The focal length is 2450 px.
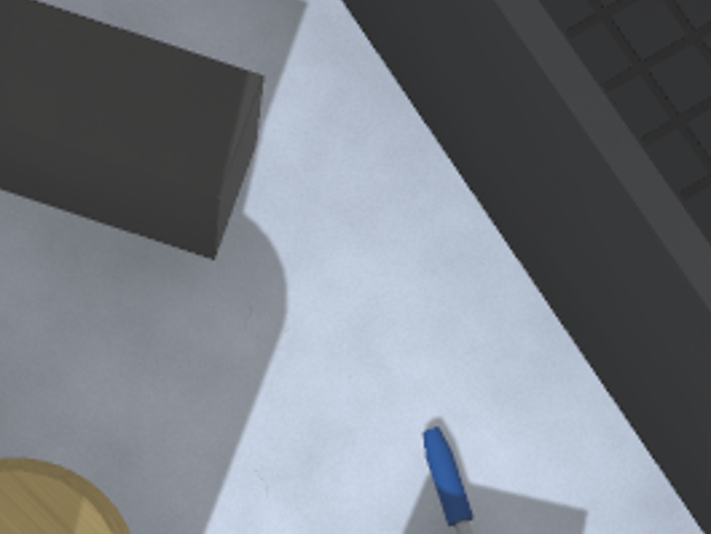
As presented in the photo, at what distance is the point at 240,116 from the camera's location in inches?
25.09

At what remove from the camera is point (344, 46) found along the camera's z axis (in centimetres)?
70.1

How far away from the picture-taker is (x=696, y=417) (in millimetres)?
555

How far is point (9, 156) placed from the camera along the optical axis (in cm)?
65.1

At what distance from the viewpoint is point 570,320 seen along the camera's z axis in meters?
0.659

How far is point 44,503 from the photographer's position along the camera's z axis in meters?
0.514

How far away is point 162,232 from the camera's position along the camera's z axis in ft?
2.191
